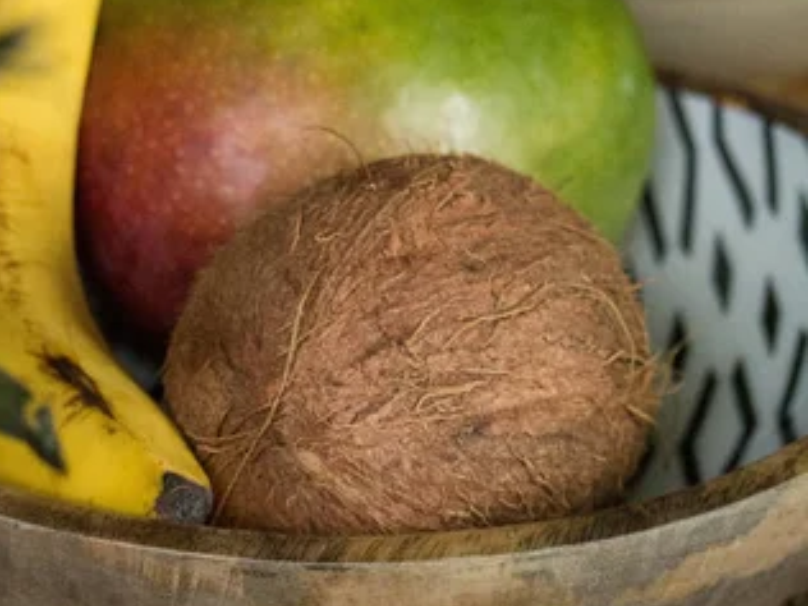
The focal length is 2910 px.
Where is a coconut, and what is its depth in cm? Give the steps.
Pixel: (415, 356)
Endpoints: (164, 372), (645, 346)
Span in the image = √((645 − 164)² + (372 − 346)²) = 482 px
Real span ≈ 9.6 cm
Distance from the camera = focal length × real span ÷ span in the image = 2910 × 9.6 ÷ 482 = 58.0 cm
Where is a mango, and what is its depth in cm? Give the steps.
Pixel: (343, 80)
Endpoints: (83, 131), (635, 29)
Span in the image = √((635 − 83)² + (131 − 29)²) = 561 px
Real span ≈ 12.9 cm
Distance from the camera = focal length × real span ÷ span in the image = 2910 × 12.9 ÷ 561 = 66.9 cm
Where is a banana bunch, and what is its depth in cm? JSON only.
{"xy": [16, 118], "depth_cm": 65.8}
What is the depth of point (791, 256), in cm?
69.3
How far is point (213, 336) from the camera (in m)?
0.597
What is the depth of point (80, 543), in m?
0.539
